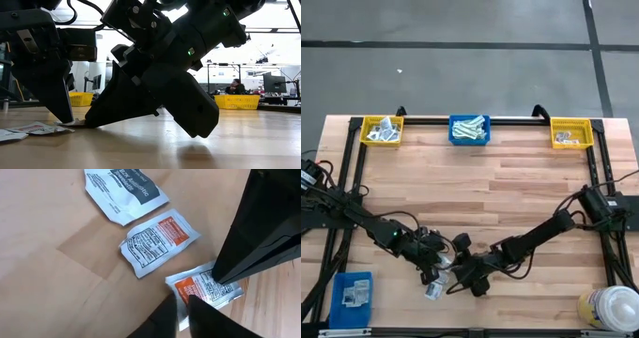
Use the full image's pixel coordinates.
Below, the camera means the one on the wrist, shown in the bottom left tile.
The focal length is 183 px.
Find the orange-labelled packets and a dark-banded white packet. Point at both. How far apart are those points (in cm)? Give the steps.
Orange-labelled packets: pixel (159, 240), depth: about 12.6 cm
Dark-banded white packet: pixel (124, 191), depth: about 12.7 cm
Gap across the image: about 4.2 cm
Depth gap = 12.7 - 12.6 = 0.1 cm
Straight-line distance = sqrt(gap across the image^2 + depth gap^2) = sqrt(4.2^2 + 0.1^2) = 4.2 cm
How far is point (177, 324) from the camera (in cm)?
11.1
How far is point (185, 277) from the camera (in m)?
0.125
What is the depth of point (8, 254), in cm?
8.7
